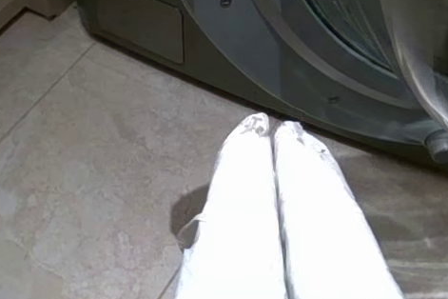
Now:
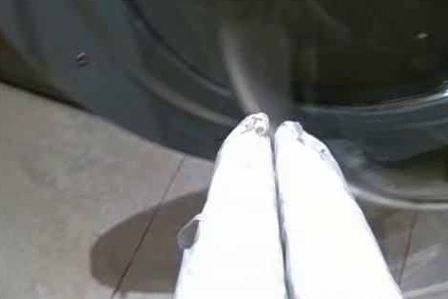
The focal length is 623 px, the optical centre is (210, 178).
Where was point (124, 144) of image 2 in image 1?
[213, 112]
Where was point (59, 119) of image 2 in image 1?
[153, 82]
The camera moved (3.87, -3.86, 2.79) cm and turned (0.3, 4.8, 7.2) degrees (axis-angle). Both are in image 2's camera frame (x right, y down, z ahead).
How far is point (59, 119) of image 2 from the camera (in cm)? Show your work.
Match in image 1: (153, 82)
Lens distortion: small
Without the rotation = (153, 82) rotated by (-0.3, -4.8, -7.2) degrees = (88, 95)
Shift in x = 88 - 59 = 29 px
Pixels from centre = 88 - 210 = -122 px
Depth = (focal length × move right - pixels from centre × move ahead) / shift = (623 × 3.87 - (-122) × 2.79) / 29 = (2411.01 - (-340.38)) / 29 = 2751.39 / 29 = 94.9 cm
